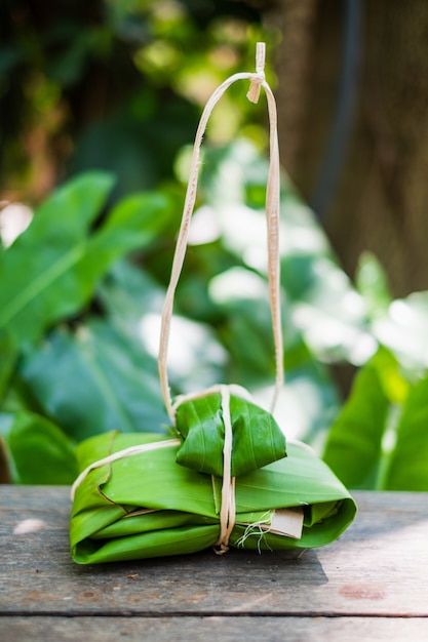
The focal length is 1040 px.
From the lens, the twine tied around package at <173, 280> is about 652 mm away.
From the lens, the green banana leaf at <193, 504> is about 662 mm away.
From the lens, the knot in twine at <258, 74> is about 633 mm away.
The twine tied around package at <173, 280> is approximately 68 mm in width.
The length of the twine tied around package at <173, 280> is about 321 mm.
